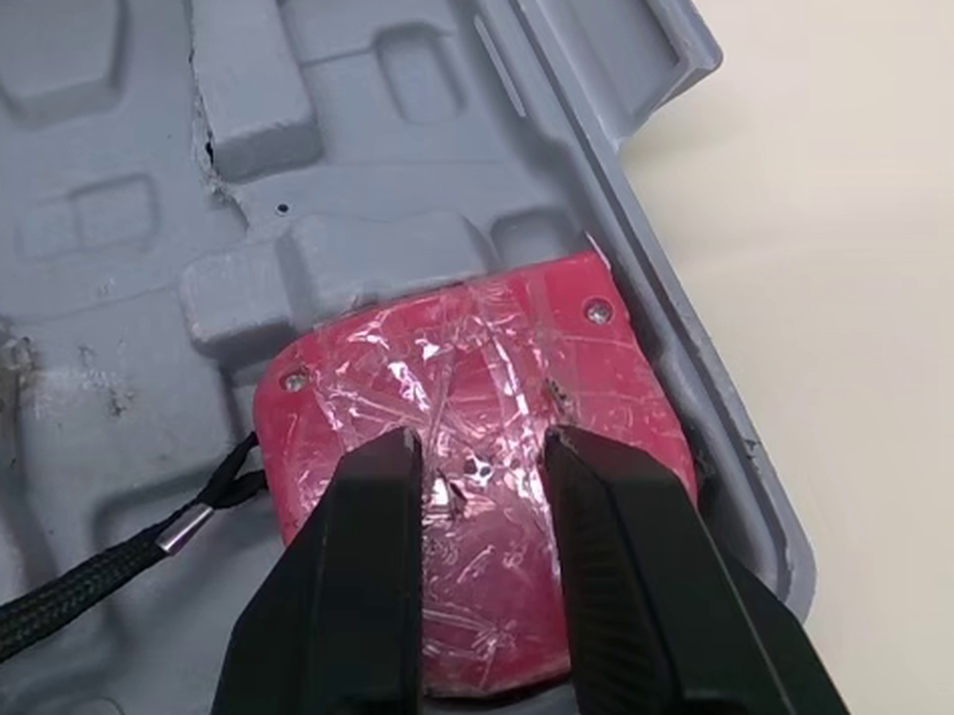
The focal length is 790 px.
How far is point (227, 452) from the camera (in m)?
0.12
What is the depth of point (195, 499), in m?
0.11
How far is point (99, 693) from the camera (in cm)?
10.6
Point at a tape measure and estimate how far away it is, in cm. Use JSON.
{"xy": [464, 378], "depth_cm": 11.0}
